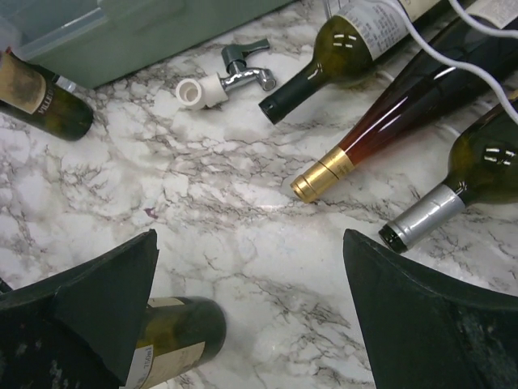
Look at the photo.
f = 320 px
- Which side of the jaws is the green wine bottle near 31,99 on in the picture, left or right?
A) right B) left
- B
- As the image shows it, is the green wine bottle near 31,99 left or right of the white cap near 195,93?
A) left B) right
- A
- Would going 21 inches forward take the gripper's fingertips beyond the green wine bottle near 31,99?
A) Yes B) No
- A
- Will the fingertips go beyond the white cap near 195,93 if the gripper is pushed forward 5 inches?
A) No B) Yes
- A
